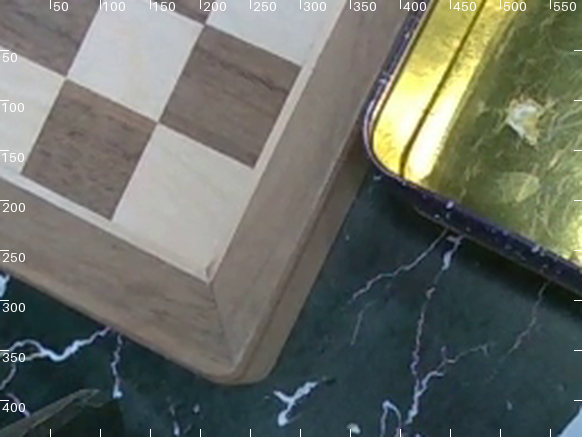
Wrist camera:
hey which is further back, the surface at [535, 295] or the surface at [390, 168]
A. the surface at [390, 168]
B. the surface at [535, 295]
B
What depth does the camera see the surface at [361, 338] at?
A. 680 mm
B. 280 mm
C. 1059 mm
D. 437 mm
B
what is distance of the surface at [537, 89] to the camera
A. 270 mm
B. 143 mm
A
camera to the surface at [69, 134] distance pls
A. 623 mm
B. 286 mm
B
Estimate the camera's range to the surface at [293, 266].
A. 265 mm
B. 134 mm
A
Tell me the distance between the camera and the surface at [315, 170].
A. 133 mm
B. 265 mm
B
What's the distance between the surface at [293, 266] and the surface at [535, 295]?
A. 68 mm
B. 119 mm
A
